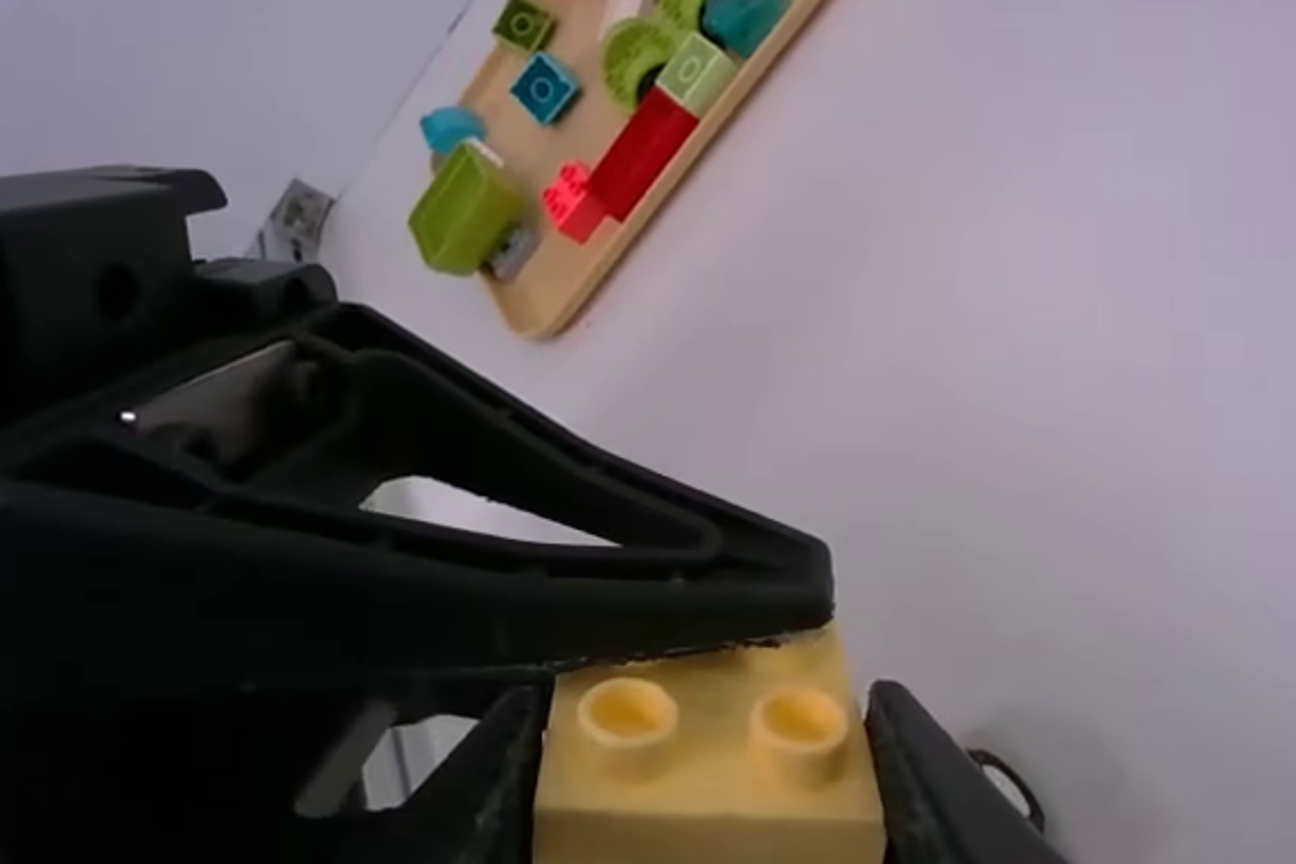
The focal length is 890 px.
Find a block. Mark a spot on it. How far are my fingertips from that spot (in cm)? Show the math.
Where the fingertips would meet: at (709, 738), depth ~ 9.5 cm
Block: at (707, 799), depth ~ 7.7 cm
Forward = object depth - fingertip depth = 7.7 - 9.5 = -1.8 cm
Right of the fingertips ~ 0.0 cm
Down from the fingertips ~ -0.1 cm
Straight-line distance = sqrt(forward**2 + right**2 + down**2) = sqrt((-1.8)**2 + 0.0**2 + (-0.1)**2) = 1.8 cm
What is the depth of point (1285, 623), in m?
0.224
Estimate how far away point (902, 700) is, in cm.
8.7
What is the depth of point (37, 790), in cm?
8.4
